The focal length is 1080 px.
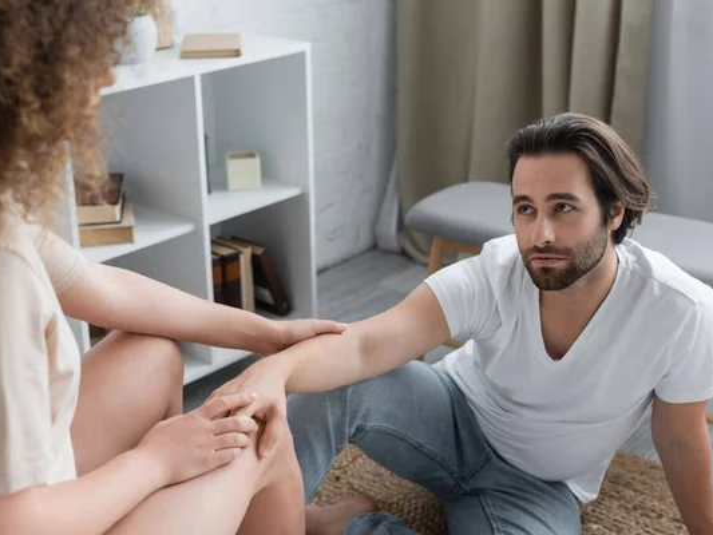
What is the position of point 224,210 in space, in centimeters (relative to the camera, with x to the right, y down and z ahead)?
(-30, -13, 244)

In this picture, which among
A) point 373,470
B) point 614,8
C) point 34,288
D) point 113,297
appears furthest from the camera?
point 614,8

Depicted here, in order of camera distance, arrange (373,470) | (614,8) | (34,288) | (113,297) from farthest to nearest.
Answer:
(614,8), (373,470), (113,297), (34,288)

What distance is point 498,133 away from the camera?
3055 mm

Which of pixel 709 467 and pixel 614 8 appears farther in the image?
pixel 614 8

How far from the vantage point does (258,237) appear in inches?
109

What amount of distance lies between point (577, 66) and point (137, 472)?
189 centimetres

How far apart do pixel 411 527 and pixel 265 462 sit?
0.66m

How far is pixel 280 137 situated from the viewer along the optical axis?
8.57 ft

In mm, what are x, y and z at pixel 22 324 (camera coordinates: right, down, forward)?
(-312, 53, 1005)

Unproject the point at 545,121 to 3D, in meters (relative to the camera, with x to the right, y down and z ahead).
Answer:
(0.29, -0.22, 1.65)

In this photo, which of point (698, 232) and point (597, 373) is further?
point (698, 232)

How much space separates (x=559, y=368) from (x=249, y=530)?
55cm

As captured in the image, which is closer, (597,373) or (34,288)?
(34,288)

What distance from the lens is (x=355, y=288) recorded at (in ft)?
10.4

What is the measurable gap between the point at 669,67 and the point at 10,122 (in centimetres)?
217

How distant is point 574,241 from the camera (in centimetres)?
162

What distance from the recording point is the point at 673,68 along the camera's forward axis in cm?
277

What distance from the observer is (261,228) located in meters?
2.76

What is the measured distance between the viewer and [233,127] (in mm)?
2724

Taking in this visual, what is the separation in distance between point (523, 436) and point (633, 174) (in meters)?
0.46

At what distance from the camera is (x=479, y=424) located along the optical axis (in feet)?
6.01

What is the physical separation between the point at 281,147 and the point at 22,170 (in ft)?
5.44
